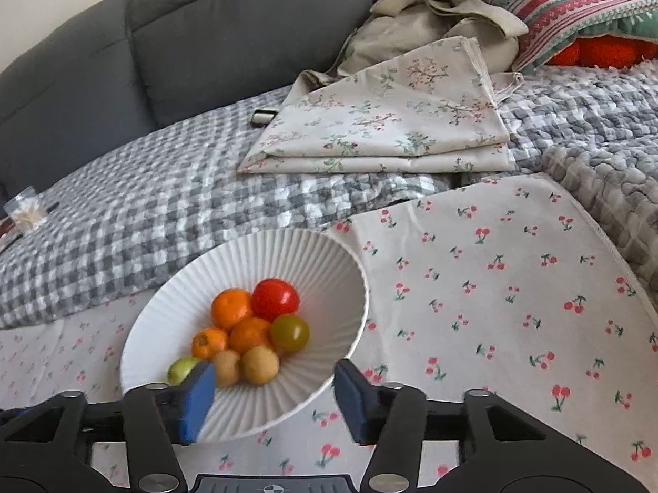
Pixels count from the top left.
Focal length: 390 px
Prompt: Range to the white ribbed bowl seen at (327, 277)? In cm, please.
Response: 32.1 cm.

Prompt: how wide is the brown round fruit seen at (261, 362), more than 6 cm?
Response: No.

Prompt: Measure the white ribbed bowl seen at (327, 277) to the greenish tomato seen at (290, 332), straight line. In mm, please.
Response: 63 mm.

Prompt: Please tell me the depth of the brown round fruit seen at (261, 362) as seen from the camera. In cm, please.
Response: 27.5 cm.

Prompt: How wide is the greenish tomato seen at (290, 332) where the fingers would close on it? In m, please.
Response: 0.030 m.

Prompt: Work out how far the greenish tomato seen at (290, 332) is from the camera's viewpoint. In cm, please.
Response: 28.3 cm.

